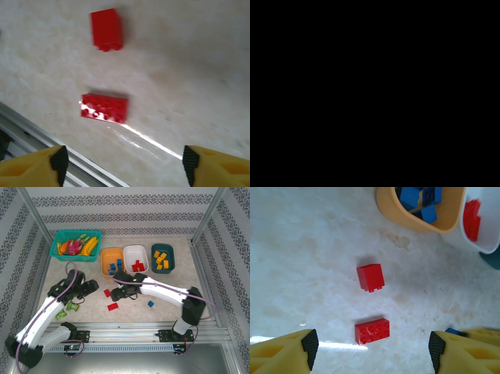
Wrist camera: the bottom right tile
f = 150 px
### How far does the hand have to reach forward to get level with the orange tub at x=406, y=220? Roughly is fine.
8 in

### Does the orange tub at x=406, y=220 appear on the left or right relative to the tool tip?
Right

